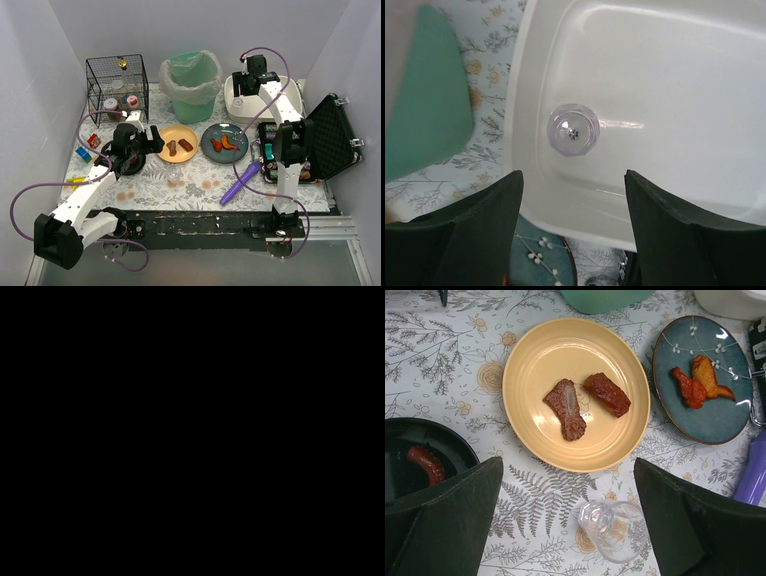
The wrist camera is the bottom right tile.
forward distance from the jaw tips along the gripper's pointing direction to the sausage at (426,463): 46mm
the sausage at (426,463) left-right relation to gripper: Left
